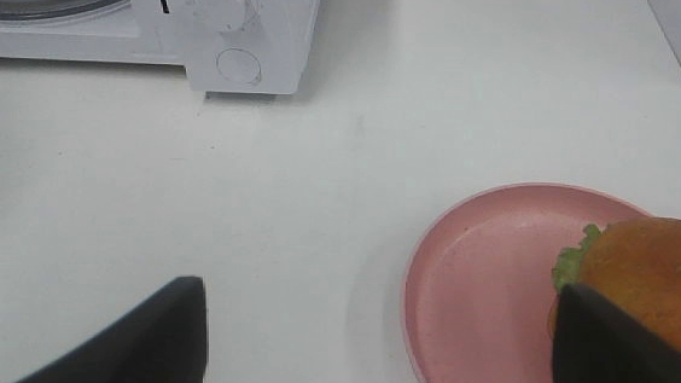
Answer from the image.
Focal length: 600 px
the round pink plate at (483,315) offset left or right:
6 cm to the right
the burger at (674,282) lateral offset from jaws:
13 cm to the right
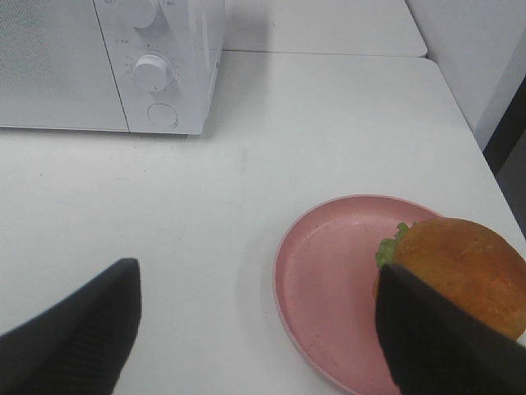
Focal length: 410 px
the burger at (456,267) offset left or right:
13 cm to the right
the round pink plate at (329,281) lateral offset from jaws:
7 cm to the right
